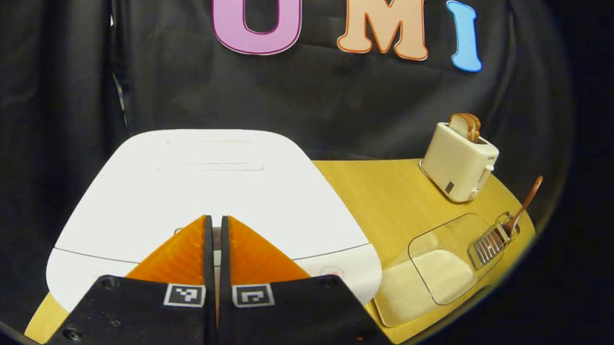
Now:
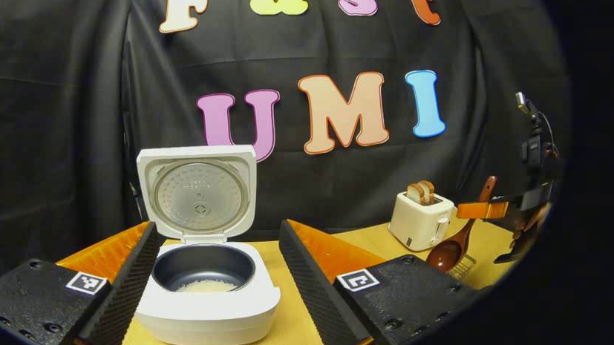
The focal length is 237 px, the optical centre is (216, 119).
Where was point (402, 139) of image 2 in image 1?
[439, 64]
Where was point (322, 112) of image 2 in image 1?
[361, 7]
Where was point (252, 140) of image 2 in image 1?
[272, 26]
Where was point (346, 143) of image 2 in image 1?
[384, 48]
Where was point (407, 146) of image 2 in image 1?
[444, 73]
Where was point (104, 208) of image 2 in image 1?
[76, 106]
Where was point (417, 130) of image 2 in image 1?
[456, 59]
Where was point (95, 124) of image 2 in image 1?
[75, 4]
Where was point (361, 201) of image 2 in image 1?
[390, 125]
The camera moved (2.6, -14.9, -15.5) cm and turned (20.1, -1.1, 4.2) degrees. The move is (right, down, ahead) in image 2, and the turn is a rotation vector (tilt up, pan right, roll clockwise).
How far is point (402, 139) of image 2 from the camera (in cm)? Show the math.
In image 1: (439, 64)
Lens distortion: too large to triangulate
Depth by eye ~ 67.3 cm
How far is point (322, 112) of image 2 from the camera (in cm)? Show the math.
In image 1: (361, 7)
Lens distortion: too large to triangulate
Depth by eye ~ 71.7 cm
